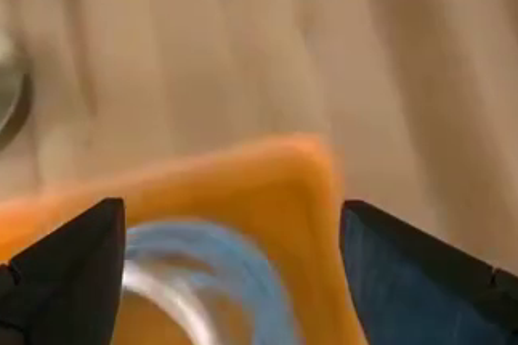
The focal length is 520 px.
Sideways adjustment for the orange bin at column 260, row 188?
It comes to 2.8 cm right.
How far forward, along the gripper's axis, is the orange bin at column 260, row 188 from the tips of the jaws?
About 18.4 cm, forward only.
